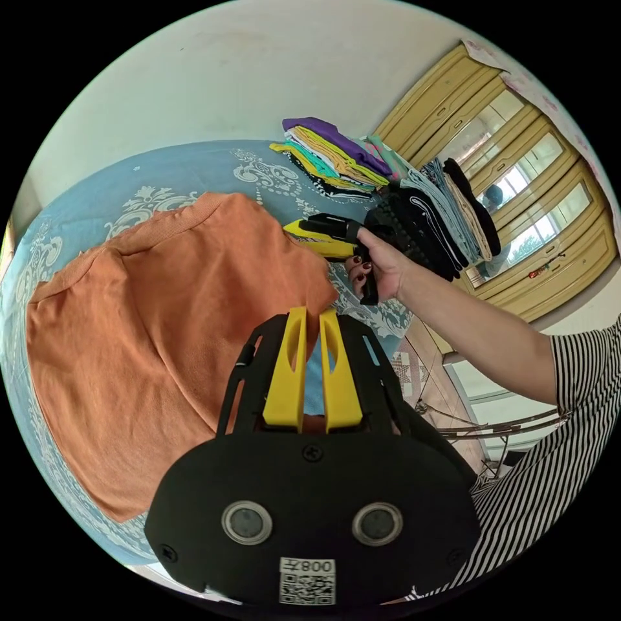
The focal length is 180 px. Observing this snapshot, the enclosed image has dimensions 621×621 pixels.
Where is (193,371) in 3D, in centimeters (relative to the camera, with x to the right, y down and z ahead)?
(-15.9, 7.5, 20.6)

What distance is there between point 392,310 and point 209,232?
22.33 inches

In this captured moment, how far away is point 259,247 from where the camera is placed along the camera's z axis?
1.242 feet

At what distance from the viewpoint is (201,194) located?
420mm

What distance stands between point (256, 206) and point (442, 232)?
0.725 metres

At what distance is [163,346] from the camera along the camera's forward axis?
0.196 meters

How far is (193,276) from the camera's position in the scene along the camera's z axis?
0.319m

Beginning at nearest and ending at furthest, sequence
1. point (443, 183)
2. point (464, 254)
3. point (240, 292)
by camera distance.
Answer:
point (240, 292) → point (443, 183) → point (464, 254)

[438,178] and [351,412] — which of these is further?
[438,178]

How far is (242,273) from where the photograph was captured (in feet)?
1.176

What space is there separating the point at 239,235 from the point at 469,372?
2698 millimetres

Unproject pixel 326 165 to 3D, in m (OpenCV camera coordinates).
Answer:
(0.064, -0.645, 0.623)

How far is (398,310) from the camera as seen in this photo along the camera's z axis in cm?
56.5

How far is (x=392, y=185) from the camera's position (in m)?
0.786

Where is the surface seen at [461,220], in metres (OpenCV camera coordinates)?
(0.610, -0.385, 0.522)

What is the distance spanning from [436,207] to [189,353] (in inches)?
35.87

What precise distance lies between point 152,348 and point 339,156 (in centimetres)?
86.1

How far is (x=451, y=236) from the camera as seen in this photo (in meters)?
0.582

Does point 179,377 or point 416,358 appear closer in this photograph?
point 179,377

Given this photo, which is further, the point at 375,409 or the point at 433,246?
the point at 433,246

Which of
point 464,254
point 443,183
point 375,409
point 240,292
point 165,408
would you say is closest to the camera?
point 375,409

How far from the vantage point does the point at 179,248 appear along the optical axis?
31.9cm

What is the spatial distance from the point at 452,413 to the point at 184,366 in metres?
2.867
